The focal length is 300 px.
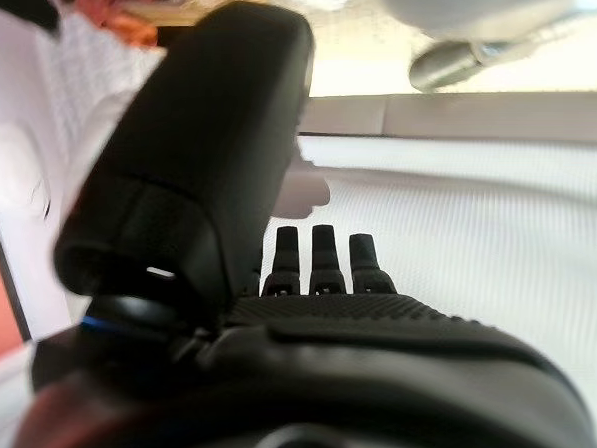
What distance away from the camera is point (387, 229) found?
11.45 inches

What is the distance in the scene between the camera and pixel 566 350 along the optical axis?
0.224 meters

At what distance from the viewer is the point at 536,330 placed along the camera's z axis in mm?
232

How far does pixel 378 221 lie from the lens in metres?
0.297

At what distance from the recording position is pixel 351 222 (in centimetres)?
30.4
